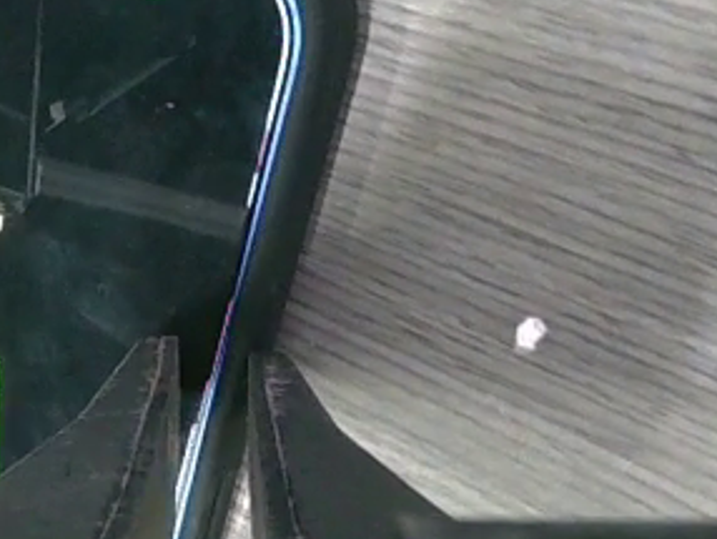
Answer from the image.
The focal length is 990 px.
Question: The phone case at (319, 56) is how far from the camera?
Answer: Depth: 12.4 cm.

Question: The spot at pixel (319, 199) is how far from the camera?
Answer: Depth: 14.2 cm.

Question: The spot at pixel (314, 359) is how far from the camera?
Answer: Depth: 15.1 cm.

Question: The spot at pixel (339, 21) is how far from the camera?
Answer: Depth: 12.6 cm.

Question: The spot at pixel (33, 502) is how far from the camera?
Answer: Depth: 8.3 cm.

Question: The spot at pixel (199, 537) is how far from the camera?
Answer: Depth: 16.0 cm.

